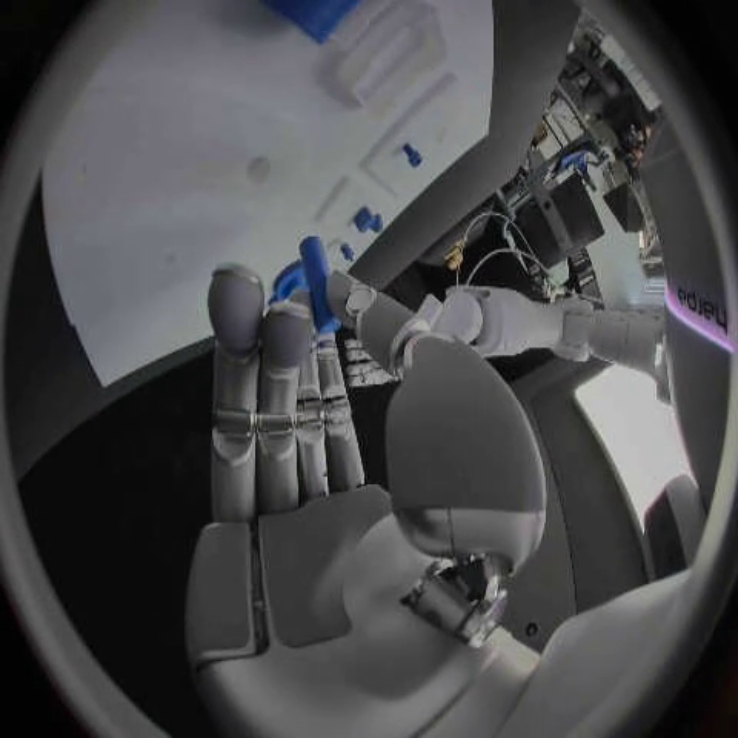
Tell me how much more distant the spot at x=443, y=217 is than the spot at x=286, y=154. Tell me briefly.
Roughly 14.0 inches farther from the camera.
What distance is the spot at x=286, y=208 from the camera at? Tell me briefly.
The camera is 5.9 inches from the spot at x=286, y=208.
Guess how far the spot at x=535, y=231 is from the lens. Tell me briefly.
It's 33.7 inches away.
